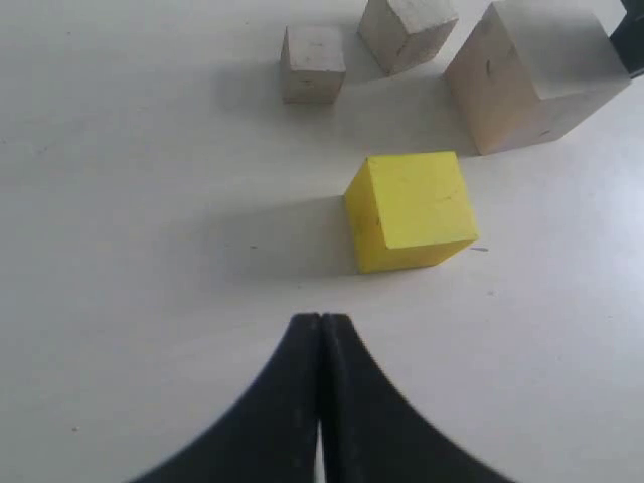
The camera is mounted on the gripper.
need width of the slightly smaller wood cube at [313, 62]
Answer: approximately 4.4 cm
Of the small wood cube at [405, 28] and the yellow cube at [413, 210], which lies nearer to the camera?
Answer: the yellow cube
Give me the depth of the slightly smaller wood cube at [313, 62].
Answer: approximately 34.5 cm
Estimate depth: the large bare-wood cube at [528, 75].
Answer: approximately 32.4 cm
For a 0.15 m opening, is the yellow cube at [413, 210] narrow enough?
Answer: yes
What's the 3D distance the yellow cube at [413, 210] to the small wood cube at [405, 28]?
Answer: approximately 14.9 cm
